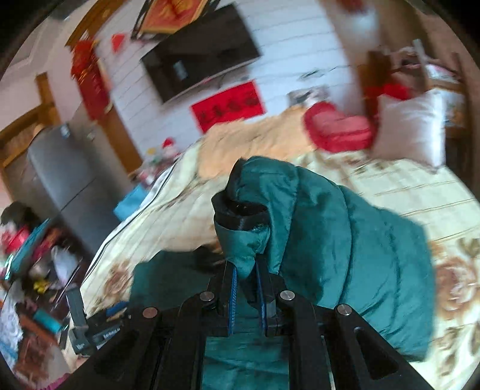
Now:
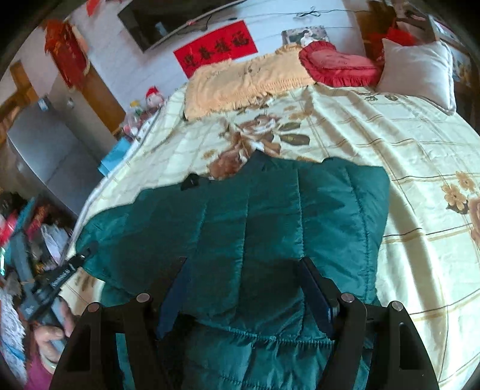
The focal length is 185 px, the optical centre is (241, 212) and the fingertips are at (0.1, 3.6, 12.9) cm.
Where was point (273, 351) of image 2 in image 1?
[251, 374]
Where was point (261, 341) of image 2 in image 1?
[243, 367]
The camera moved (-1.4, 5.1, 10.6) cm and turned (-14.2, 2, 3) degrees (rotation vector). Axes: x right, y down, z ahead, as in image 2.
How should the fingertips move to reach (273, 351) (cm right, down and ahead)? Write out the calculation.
Match in image 1: (251, 374)
Lens distortion: too large to triangulate
Depth: about 13.2 cm
Right of the camera: about 2.9 cm
Down from the camera: about 12.6 cm
Offset = (right, down, depth) - fingertips = (2.9, 12.6, 13.2) - (0.1, 3.6, 12.9) = (2.8, 9.0, 0.3) cm
Would the fingertips close on that exact spot? no
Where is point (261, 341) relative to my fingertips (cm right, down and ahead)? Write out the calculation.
Match in image 1: (243, 367)
Lens distortion: too large to triangulate
Depth: about 14.3 cm
Right of the camera: about 1.9 cm
Down from the camera: about 12.1 cm
Offset = (right, down, depth) - fingertips = (1.9, 12.1, 14.3) - (0.1, 3.6, 12.9) = (1.8, 8.5, 1.4) cm
Would the fingertips close on that exact spot? no
